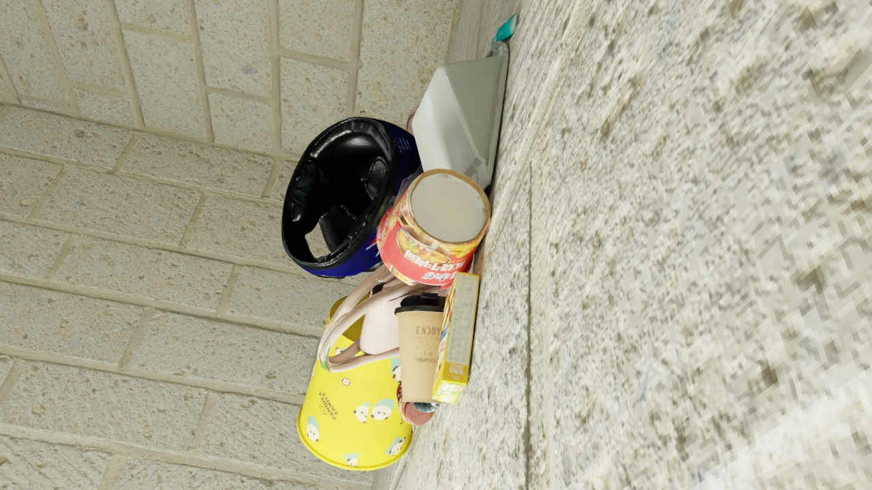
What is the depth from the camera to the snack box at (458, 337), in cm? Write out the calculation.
Edges: (466, 273), (447, 402)
Real size parallel to the image plane: about 16.0 cm
Apparent size = sqrt((466 - 447)^2 + (402 - 273)^2) = 130 px
Focal length: about 630 px
Distance = focal length * real size / apparent size = 630 * 16.0 / 130 = 77.5 cm
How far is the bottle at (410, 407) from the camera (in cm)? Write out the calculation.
Edges: (397, 388), (431, 418)
Real size parallel to the image plane: about 7.3 cm
Apparent size = sqrt((431 - 397)^2 + (418 - 388)^2) = 45 px
Distance = focal length * real size / apparent size = 630 * 7.3 / 45 = 102.2 cm
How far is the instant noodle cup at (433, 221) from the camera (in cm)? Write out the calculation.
Edges: (474, 181), (397, 278)
Real size parallel to the image plane: about 15.9 cm
Apparent size = sqrt((474 - 397)^2 + (278 - 181)^2) = 124 px
Distance = focal length * real size / apparent size = 630 * 15.9 / 124 = 80.8 cm
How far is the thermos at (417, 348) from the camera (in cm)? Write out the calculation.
Edges: (421, 293), (411, 402)
Real size parallel to the image plane: about 15.0 cm
Apparent size = sqrt((421 - 411)^2 + (402 - 293)^2) = 109 px
Distance = focal length * real size / apparent size = 630 * 15.0 / 109 = 86.7 cm
